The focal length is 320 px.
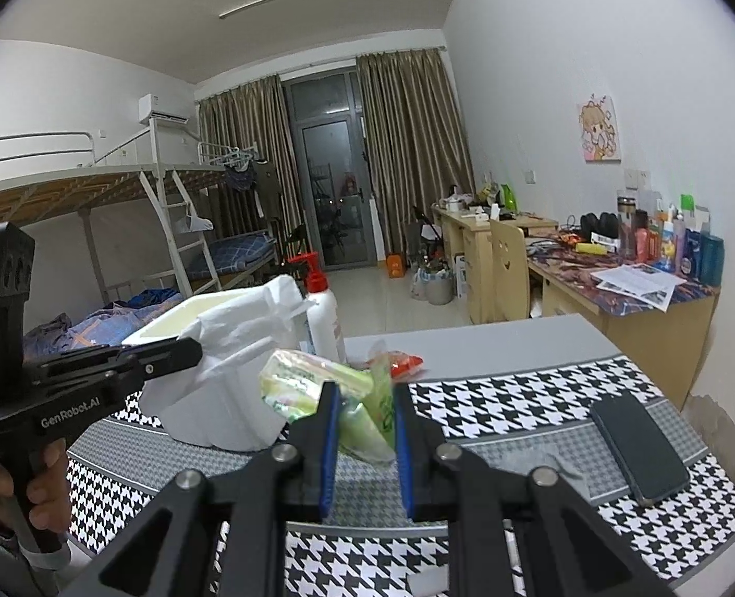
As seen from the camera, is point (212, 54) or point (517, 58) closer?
point (517, 58)

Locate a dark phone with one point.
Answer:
(638, 447)

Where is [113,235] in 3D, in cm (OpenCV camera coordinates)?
(-228.3, -59.7, 217.7)

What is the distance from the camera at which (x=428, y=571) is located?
0.578 ft

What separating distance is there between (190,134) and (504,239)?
3905 millimetres

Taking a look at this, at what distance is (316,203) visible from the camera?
392.6 centimetres

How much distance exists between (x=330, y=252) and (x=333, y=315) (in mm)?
3786

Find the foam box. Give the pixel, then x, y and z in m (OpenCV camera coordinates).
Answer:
[219,413], at (-0.166, 0.127, 0.313)

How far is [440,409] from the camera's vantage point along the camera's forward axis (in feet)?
1.24

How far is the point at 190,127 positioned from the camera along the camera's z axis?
3.30 m

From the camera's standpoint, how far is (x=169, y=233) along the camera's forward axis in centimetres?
165.3

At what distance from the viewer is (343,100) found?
11.338ft

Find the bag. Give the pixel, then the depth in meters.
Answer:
(244,319), 0.171 meters

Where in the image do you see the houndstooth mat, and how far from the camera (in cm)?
[521,397], 36.7 cm

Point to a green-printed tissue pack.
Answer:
[311,386]

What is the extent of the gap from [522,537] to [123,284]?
2755 millimetres

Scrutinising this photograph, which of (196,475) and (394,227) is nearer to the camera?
(196,475)

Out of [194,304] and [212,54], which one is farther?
[212,54]

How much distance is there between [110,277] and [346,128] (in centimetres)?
311.9

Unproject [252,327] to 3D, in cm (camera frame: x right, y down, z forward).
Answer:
(-6.5, 1.6, 17.1)

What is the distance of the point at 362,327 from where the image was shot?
241.3 centimetres

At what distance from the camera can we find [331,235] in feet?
13.29
